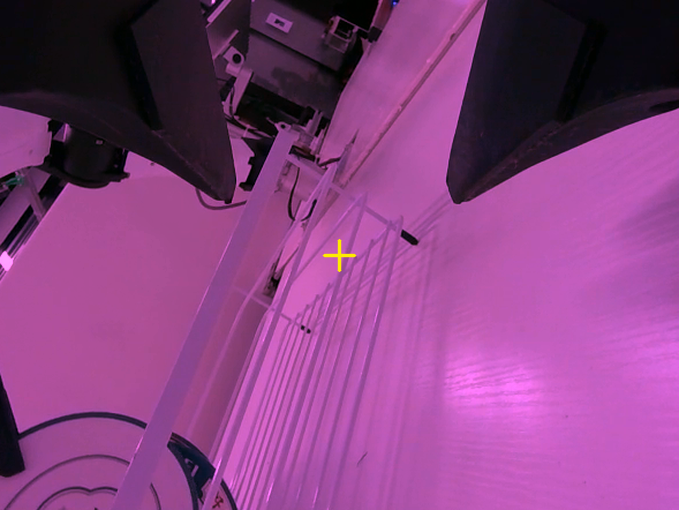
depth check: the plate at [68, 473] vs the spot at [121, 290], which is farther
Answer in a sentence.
Comparing the plate at [68, 473] with the spot at [121, 290], the object at greater depth is the spot at [121, 290].
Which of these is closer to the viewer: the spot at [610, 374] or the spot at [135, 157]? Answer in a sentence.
Looking at the spot at [610, 374] and the spot at [135, 157], the camera sits closer to the spot at [610, 374].
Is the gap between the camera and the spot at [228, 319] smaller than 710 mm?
no
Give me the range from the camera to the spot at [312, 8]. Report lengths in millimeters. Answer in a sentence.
In camera coordinates, the spot at [312, 8] has a depth of 4992 mm.
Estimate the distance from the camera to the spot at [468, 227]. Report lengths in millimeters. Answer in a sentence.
The camera is separated from the spot at [468, 227] by 250 mm.
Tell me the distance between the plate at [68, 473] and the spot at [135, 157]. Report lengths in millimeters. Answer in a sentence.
The plate at [68, 473] and the spot at [135, 157] are 400 mm apart.
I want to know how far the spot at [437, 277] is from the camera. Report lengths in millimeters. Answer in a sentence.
The camera is separated from the spot at [437, 277] by 261 mm.
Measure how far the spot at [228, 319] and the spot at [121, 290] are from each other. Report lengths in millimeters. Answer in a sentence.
The distance from the spot at [228, 319] to the spot at [121, 290] is 251 mm.
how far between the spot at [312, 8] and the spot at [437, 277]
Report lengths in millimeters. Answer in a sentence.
The distance from the spot at [312, 8] to the spot at [437, 277] is 5497 mm.
